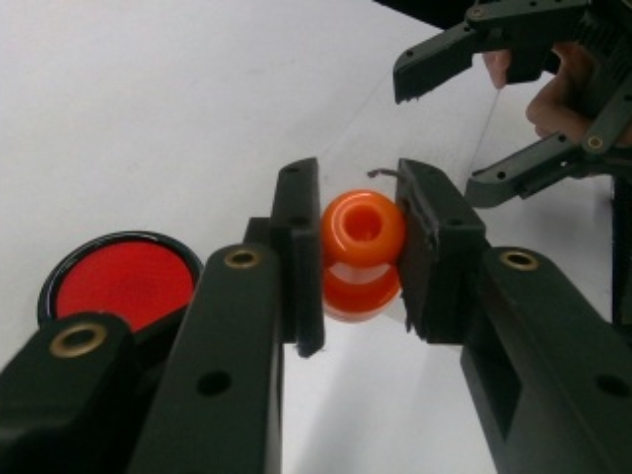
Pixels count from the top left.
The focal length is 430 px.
depth from camera for the orange stamp at [362, 255]

roughly 0.10m

depth from camera for the point at [20, 247]

roughly 0.21m

depth from camera for the point at [22, 123]

roughly 0.25m

depth from camera for the point at [360, 42]

roughly 0.39m

depth from camera for the point at [326, 62]

roughly 0.35m

